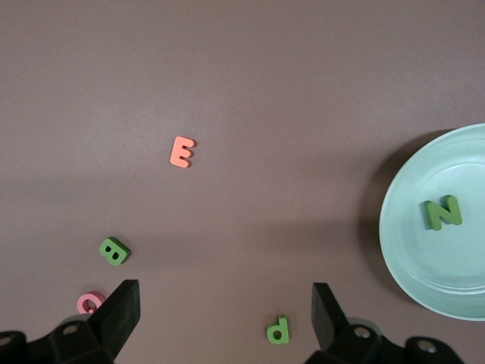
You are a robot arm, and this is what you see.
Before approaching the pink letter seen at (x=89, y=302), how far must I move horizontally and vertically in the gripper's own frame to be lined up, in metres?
The gripper should go 0.18 metres left and 0.10 metres down.

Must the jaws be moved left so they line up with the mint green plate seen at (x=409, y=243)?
no

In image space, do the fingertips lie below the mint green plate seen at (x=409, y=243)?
Yes.

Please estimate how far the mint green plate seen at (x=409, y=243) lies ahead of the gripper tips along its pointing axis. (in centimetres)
15 centimetres in the pointing direction.

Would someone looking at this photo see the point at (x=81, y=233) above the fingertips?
Yes.

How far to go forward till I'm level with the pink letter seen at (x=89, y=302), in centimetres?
19 centimetres or so.

